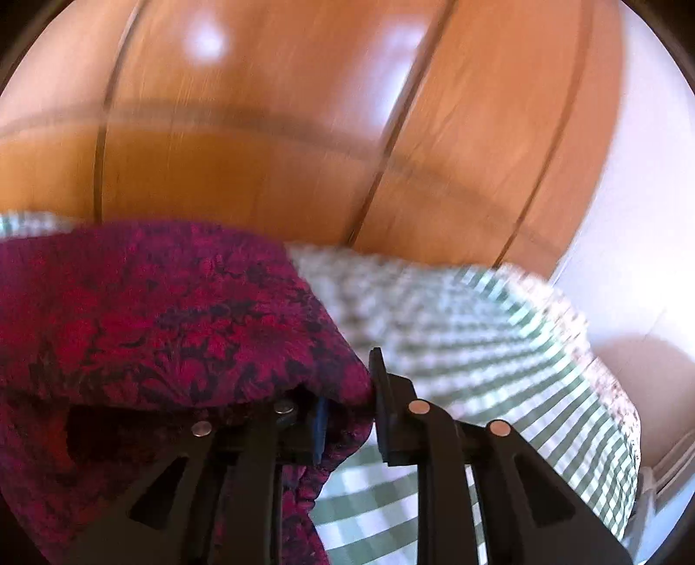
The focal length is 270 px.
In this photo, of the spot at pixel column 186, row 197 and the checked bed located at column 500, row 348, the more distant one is the checked bed located at column 500, row 348.
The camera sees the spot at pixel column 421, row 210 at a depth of 39.9 cm.
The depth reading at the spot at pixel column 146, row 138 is 19.9 cm.
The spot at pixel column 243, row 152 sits 26.1 cm from the camera.
